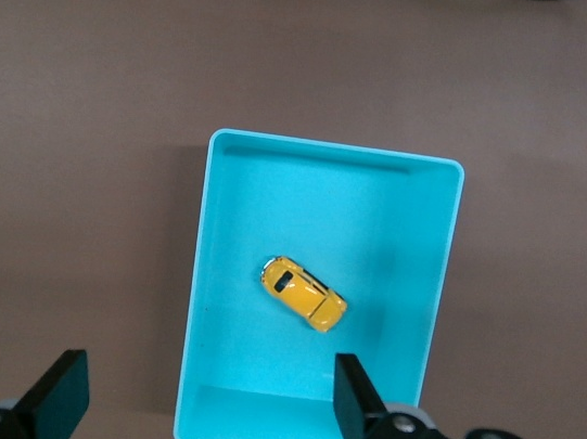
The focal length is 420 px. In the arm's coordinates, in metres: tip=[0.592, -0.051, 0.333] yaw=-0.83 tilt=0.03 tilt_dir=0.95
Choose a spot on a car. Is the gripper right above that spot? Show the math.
Car: pixel (286, 281)
Spot straight below the gripper: (232, 235)
Error right in the image ≈ 0.061 m
Error up in the image ≈ -0.048 m
Image right, in the arm's axes = (cos(yaw), sin(yaw)) = (cos(-0.83), sin(-0.83)) = (0.675, -0.738)
Image up, in the arm's axes = (-sin(yaw), cos(yaw)) = (0.738, 0.675)
Move = error right × image right + error up × image up = 0.061 × (0.675, -0.738) + (-0.048) × (0.738, 0.675) = (0.006, -0.077) m
Target = tip + move = (0.592, -0.051) + (0.006, -0.077) = (0.598, -0.128) m
Length of the move = √(0.006² + (-0.077)²) = 0.077 m
Lined up (within 0.02 m)? 0.077 ≥ 0.02, so no
